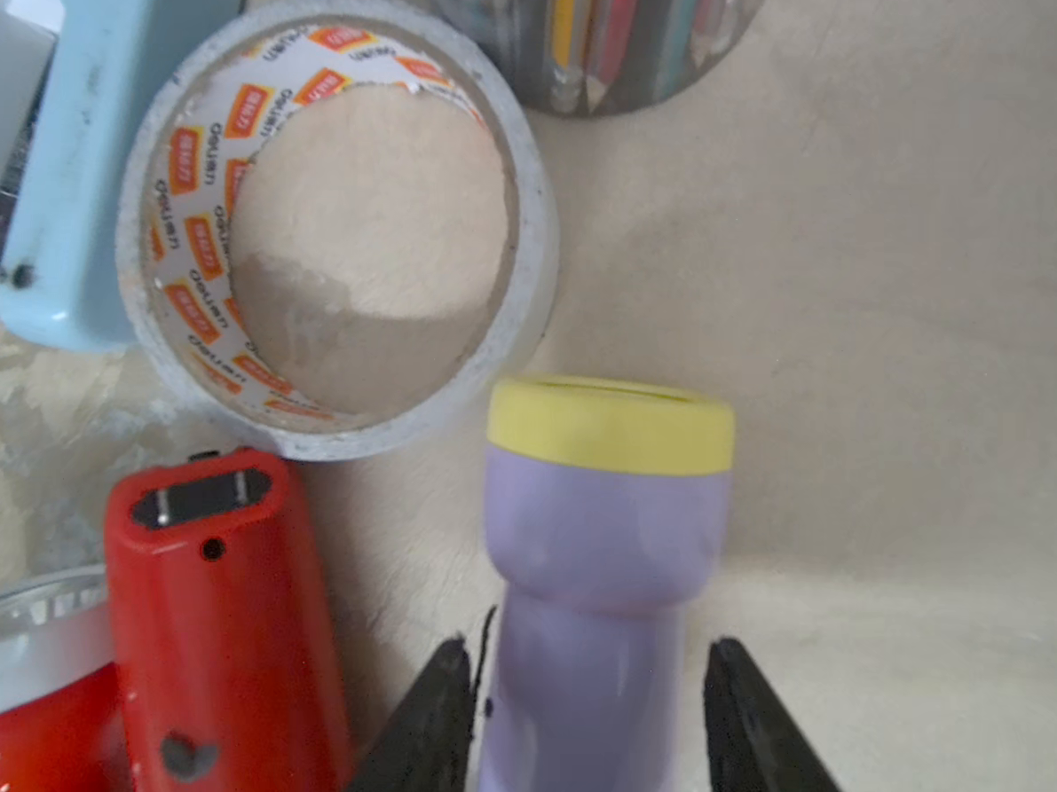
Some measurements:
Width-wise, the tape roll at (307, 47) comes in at 92 mm.
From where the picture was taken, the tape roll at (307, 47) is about 132 mm away.
